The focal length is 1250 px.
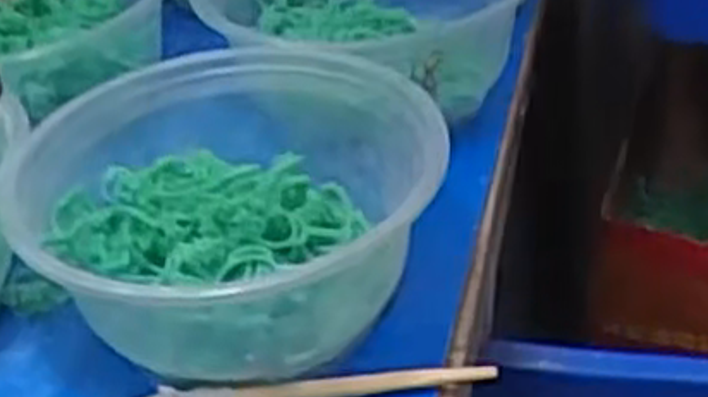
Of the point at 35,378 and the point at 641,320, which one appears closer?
the point at 35,378

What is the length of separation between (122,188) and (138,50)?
103mm

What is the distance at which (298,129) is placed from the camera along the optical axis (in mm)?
439

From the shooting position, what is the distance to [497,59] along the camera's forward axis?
482mm

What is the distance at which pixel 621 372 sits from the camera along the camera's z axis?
474 millimetres

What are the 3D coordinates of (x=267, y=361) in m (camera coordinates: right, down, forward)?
(-0.026, 0.049, 0.372)

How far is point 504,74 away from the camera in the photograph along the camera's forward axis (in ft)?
1.62

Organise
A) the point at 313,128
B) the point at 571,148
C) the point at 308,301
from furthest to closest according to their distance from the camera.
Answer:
the point at 571,148 > the point at 313,128 > the point at 308,301

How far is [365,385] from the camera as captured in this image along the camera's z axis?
37.7cm

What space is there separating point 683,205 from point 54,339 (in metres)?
0.52

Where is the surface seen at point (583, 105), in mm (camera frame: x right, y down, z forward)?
(185, -75, 1015)

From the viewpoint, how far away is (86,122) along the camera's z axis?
420 mm

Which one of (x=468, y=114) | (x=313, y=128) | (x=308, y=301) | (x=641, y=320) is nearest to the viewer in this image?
(x=308, y=301)

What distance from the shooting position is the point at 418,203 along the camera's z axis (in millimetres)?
356

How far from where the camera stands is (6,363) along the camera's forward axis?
0.41 metres

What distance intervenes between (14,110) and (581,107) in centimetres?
67.1

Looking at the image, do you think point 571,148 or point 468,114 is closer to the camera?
point 468,114

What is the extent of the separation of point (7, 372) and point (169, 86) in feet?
0.37

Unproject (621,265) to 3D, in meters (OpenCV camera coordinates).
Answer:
(0.163, 0.041, 0.770)

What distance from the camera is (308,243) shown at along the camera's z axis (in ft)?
1.27

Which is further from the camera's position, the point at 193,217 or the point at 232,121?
the point at 232,121

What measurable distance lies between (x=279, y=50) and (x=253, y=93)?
18mm

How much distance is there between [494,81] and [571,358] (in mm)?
110
